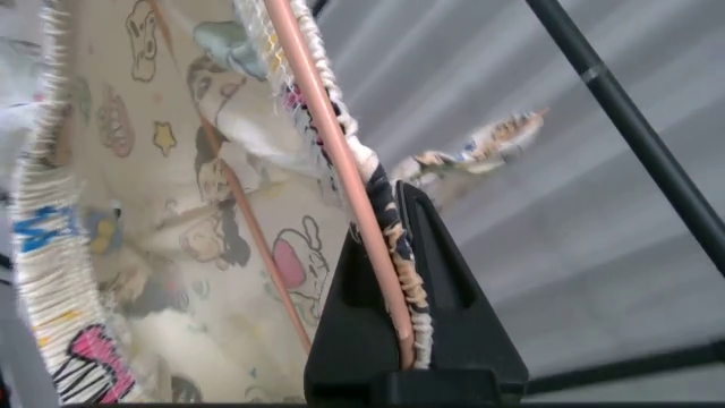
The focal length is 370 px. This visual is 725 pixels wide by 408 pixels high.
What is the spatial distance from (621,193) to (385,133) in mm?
748

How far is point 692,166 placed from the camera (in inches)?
30.17

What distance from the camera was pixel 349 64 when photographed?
1.42 metres

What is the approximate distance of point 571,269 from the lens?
3.120ft

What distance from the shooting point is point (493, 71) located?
1040 millimetres

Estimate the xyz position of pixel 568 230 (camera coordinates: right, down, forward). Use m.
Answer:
(0.538, 0.071, 0.946)

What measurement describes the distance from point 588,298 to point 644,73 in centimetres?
55.3

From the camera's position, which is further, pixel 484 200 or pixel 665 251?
pixel 484 200

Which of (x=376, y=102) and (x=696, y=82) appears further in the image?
(x=376, y=102)

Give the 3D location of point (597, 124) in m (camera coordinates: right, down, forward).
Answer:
(0.572, -0.192, 0.878)

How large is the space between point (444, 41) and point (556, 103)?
401mm

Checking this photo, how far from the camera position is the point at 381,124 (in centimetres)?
134.6

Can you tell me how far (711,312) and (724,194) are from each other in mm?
252

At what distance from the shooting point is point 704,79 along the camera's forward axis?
0.75 m

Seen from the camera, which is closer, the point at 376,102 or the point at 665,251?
the point at 665,251

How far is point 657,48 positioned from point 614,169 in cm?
27.3

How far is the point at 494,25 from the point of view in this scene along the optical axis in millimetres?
1026

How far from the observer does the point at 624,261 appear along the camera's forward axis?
0.87 meters

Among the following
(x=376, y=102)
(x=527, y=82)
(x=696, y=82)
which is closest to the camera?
(x=696, y=82)

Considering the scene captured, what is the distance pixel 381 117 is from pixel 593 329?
924 mm

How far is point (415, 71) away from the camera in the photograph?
1.22 metres

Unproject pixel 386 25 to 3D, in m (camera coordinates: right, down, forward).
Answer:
(0.089, -0.624, 1.275)

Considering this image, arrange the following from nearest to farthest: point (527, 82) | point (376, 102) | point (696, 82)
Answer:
1. point (696, 82)
2. point (527, 82)
3. point (376, 102)
